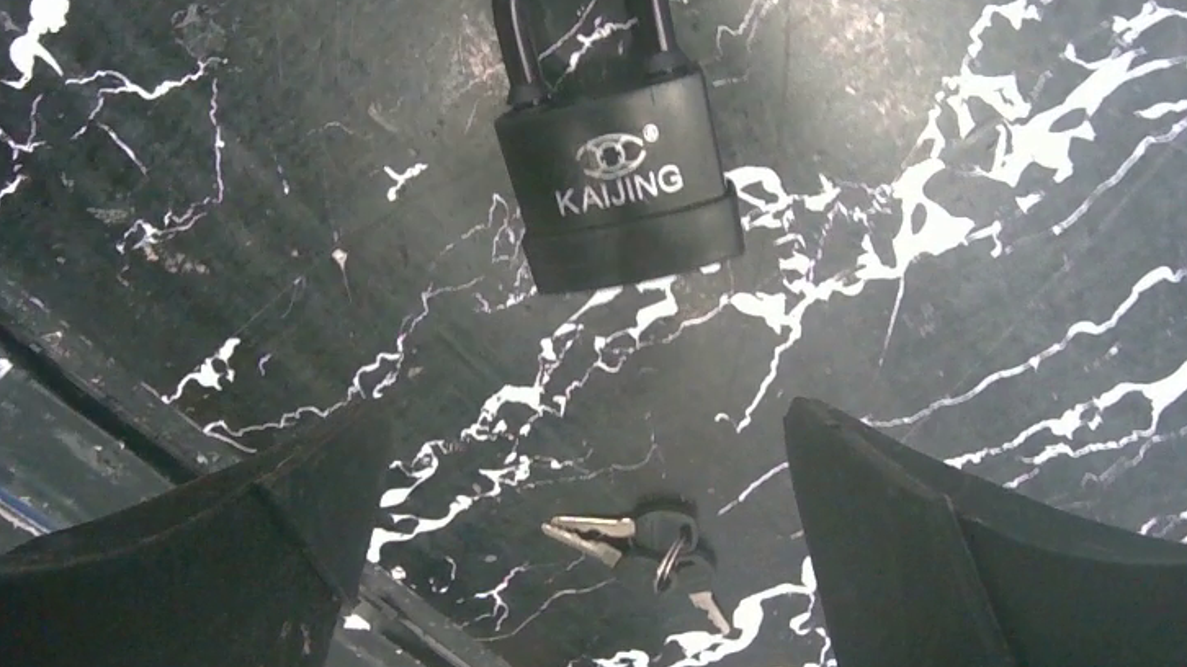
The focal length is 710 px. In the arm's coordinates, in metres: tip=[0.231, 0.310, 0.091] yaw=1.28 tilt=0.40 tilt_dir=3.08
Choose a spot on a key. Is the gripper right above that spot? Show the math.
Key: pixel (640, 538)
Where the gripper would land: (611, 268)
Gap right in the picture ≈ 0.012 m
Gap up in the picture ≈ -0.108 m
Picture right, in the arm's axes = (cos(yaw), sin(yaw)) = (cos(1.28), sin(1.28)) = (0.287, 0.958)
Picture up, in the arm's axes = (-sin(yaw), cos(yaw)) = (-0.958, 0.287)
Move = gap right * picture right + gap up * picture up = 0.012 * (0.287, 0.958) + (-0.108) * (-0.958, 0.287) = (0.107, -0.019) m
Target = tip + move = (0.231, 0.310) + (0.107, -0.019) = (0.338, 0.291) m
Length of the move = sqrt(0.107^2 + (-0.019)^2) = 0.109 m
Lined up (within 0.02 m)? 0.109 >= 0.02, so no
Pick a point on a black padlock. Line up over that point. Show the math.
Black padlock: pixel (615, 164)
Where the gripper would land: (611, 268)
Gap right in the picture ≈ 0.002 m
Gap up in the picture ≈ 0.040 m
Picture right, in the arm's axes = (cos(yaw), sin(yaw)) = (cos(1.28), sin(1.28)) = (0.287, 0.958)
Picture up, in the arm's axes = (-sin(yaw), cos(yaw)) = (-0.958, 0.287)
Move = gap right * picture right + gap up * picture up = 0.002 * (0.287, 0.958) + 0.040 * (-0.958, 0.287) = (-0.038, 0.013) m
Target = tip + move = (0.231, 0.310) + (-0.038, 0.013) = (0.193, 0.323) m
Length of the move = sqrt((-0.038)^2 + 0.013^2) = 0.040 m
Lined up before the move (within 0.02 m)? 0.040 >= 0.02, so no
